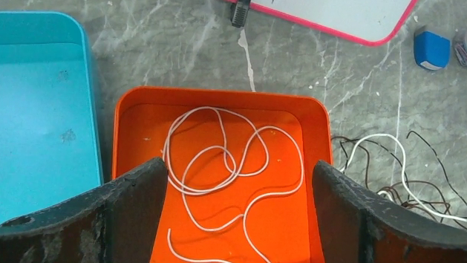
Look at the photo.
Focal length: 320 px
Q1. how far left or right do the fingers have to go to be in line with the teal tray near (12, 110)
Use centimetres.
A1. 19.4 cm left

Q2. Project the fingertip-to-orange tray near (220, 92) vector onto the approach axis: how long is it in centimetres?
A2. 10.9 cm

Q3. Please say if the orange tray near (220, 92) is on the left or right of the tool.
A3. left

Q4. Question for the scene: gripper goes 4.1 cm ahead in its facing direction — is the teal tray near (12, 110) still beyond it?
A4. yes

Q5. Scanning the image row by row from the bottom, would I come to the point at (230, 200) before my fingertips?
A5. yes

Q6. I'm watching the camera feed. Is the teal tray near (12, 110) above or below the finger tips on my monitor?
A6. above

